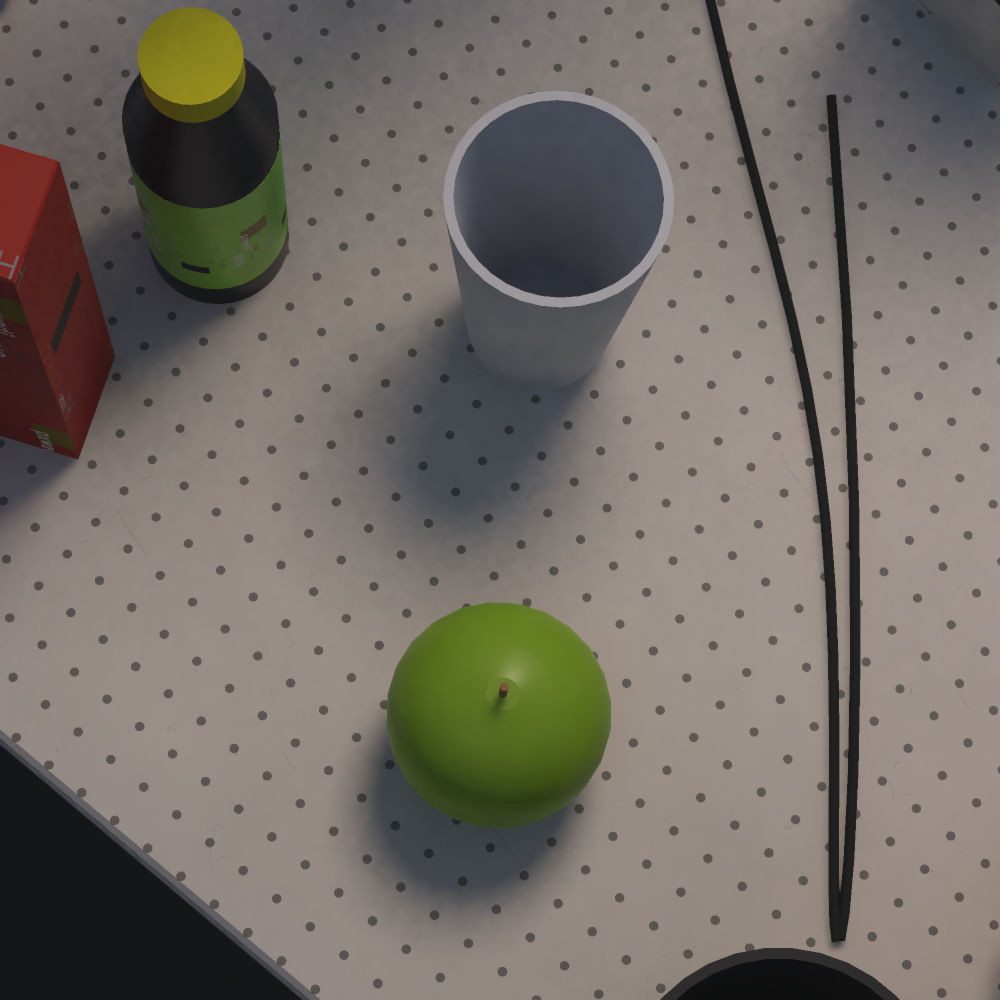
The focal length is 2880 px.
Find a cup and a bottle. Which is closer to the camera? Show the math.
Cup: at (553, 231), depth ~ 93.7 cm
Bottle: at (206, 159), depth ~ 84.3 cm
Compare the depths: 84.3 < 93.7
Closer to the camera: bottle
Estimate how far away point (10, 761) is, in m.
1.793
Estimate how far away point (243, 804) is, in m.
0.908
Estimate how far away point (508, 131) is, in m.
0.865
